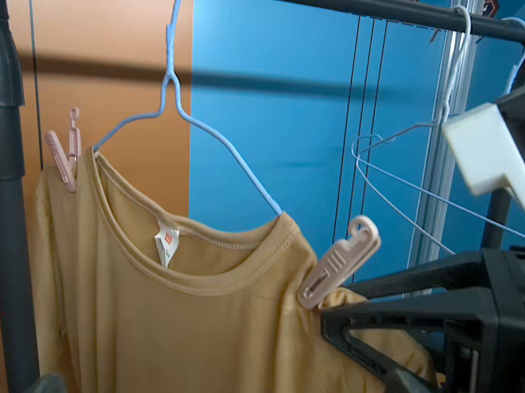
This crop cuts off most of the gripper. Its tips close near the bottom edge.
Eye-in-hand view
the white clothespin near 352,250 lateral offset relative to the gripper: right: 63 millimetres
TCP to the white clothespin near 352,250 along tool axis: 87 millimetres
the pale clothespin near 63,158 horizontal offset from tool tip: left: 167 millimetres
